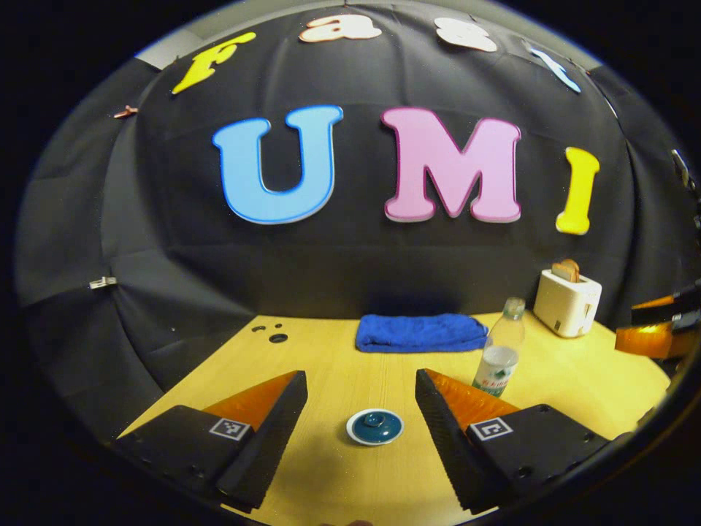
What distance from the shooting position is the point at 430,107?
0.393 m

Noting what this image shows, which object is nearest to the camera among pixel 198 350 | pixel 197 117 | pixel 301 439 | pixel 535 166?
pixel 301 439

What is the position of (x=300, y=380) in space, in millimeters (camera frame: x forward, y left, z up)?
(131, 33, -87)

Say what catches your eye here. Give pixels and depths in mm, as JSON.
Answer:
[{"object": "wooden table", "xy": [341, 366], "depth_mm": 467}, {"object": "lidded teacup", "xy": [374, 427], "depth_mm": 234}]

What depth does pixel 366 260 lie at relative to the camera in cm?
57.3

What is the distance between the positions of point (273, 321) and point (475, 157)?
782 mm

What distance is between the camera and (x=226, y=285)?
65.4 centimetres

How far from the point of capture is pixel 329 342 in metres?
0.571

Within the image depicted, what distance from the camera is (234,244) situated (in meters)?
0.584

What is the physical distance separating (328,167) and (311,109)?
180mm

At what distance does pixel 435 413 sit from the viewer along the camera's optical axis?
92 millimetres

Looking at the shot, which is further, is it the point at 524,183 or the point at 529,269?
the point at 529,269

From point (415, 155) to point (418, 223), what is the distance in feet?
0.593

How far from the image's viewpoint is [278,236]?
0.564 metres

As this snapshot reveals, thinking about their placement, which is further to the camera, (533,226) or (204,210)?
(204,210)

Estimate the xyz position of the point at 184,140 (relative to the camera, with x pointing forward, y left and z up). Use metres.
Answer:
(0.462, 0.496, 0.414)

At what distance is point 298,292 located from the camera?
2.121 ft

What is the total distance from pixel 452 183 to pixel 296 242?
405 mm
